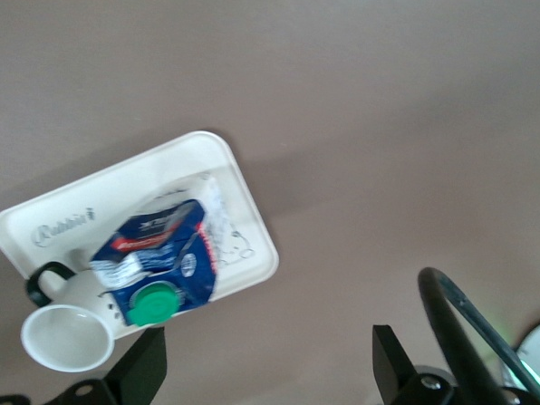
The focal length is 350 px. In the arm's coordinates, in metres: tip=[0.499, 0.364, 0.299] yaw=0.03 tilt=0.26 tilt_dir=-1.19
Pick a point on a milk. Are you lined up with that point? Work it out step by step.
Milk: pixel (159, 255)
Going straight down, the gripper lands at: (259, 168)
Error right in the image ~ -0.074 m
Error up in the image ~ -0.010 m
Image right, in the arm's axes = (cos(yaw), sin(yaw)) = (cos(0.03), sin(0.03)) = (1.000, 0.030)
Image up, in the arm's axes = (-sin(yaw), cos(yaw)) = (-0.030, 1.000)
Move = error right * image right + error up * image up = -0.074 * (1.000, 0.030) + (-0.010) * (-0.030, 1.000) = (-0.074, -0.012) m
Target = tip + move = (0.499, 0.364) + (-0.074, -0.012) = (0.425, 0.352) m
Length of the move = sqrt((-0.074)**2 + (-0.012)**2) = 0.075 m
Lined up (within 0.02 m)? 0.075 >= 0.02, so no
